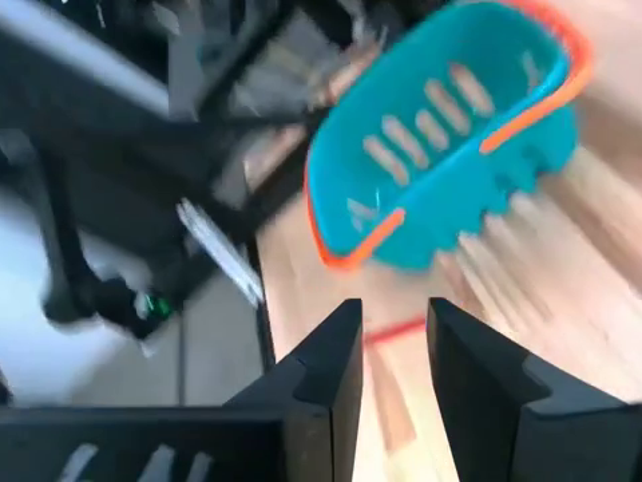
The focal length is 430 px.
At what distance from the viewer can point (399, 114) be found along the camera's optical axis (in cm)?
41.3

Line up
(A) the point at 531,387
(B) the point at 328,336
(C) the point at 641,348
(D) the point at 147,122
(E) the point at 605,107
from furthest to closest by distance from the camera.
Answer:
(D) the point at 147,122 > (E) the point at 605,107 > (C) the point at 641,348 > (B) the point at 328,336 > (A) the point at 531,387

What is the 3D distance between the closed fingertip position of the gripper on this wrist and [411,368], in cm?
26.0

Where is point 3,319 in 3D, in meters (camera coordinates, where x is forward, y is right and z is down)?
(2.915, -2.005, 0.497)

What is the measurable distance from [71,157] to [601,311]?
52.0 centimetres

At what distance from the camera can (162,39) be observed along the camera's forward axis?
338.7 cm

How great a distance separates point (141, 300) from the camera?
2.344ft

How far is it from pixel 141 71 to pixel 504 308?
11.386ft

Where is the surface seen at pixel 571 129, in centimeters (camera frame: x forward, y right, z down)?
(29.8, 18.2, -8.1)

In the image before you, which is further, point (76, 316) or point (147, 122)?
point (76, 316)

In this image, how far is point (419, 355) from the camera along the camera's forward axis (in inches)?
13.67

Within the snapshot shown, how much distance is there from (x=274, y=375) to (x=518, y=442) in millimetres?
36

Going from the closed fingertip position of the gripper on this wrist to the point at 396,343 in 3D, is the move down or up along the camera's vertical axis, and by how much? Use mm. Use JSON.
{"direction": "down", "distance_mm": 69}

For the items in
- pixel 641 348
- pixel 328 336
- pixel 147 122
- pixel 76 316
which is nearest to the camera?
pixel 328 336

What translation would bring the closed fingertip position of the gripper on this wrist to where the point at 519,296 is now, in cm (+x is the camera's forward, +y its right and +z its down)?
(19.8, 12.6, 2.2)

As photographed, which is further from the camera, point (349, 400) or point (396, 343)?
point (396, 343)

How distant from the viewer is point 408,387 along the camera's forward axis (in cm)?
34.2

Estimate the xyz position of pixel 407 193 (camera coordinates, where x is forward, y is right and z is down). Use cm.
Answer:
(28.2, 5.7, -3.1)

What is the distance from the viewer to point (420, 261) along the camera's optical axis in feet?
1.186

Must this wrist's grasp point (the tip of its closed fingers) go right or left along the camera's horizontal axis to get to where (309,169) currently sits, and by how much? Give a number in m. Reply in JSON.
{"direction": "left", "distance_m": 0.030}

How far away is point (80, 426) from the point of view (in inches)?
1.42

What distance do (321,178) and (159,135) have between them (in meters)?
0.213

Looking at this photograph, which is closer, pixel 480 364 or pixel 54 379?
pixel 480 364

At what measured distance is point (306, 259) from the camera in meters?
0.516

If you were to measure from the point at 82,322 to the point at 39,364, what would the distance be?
10.492 feet

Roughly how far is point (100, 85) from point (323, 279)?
3.062 metres

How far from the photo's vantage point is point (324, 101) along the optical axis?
64.8 cm
